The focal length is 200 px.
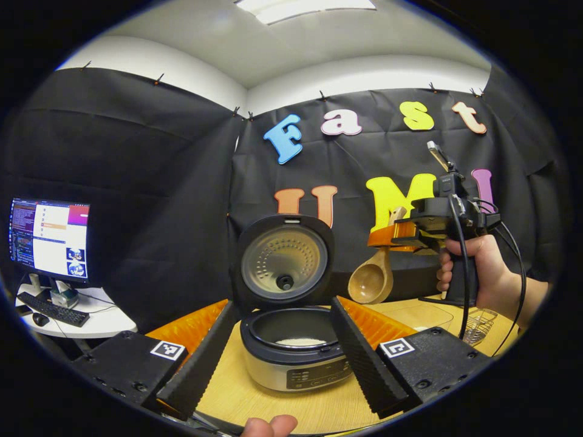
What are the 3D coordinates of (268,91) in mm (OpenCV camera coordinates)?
(-211, -1404, 1484)

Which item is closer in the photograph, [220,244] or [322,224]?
[322,224]

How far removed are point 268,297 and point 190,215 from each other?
25.94 inches

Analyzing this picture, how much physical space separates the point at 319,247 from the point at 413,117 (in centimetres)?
89.0

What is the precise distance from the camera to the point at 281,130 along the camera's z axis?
101.1 cm

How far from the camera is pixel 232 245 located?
96.8 cm

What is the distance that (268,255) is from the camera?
1.251 feet

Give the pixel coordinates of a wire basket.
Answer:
(477, 325)

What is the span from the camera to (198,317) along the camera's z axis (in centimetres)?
10.5

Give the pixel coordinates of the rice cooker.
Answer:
(292, 370)

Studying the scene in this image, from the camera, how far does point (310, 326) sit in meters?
0.372

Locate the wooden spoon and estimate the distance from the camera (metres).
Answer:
(372, 280), 0.310 metres

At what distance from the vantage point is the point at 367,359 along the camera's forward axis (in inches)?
2.51

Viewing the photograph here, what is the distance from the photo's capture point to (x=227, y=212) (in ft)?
3.274

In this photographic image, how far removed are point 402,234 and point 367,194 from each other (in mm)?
579

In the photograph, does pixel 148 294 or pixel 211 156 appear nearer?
pixel 148 294

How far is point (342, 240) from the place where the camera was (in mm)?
791

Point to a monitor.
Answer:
[49,240]

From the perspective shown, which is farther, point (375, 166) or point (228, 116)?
point (228, 116)

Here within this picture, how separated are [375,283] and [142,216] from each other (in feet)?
2.937

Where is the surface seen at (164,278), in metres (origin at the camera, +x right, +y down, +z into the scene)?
(-0.573, 0.311, 0.697)
